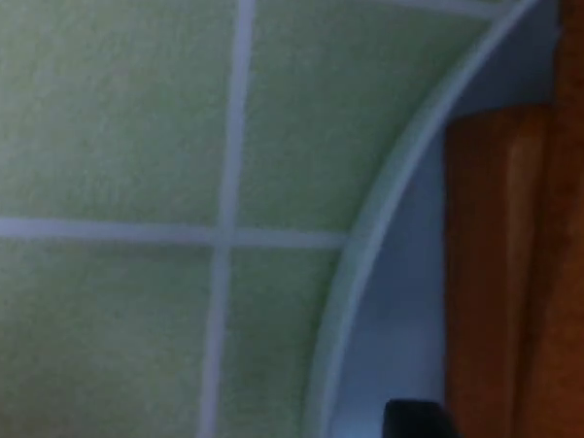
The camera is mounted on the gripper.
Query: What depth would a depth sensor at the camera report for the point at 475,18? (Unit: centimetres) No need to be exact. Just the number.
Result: 16
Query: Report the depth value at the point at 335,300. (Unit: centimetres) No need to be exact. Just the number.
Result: 14
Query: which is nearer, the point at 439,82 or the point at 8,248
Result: point at 8,248
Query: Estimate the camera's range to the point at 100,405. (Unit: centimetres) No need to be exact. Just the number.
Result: 13
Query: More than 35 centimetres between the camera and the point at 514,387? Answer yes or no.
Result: no
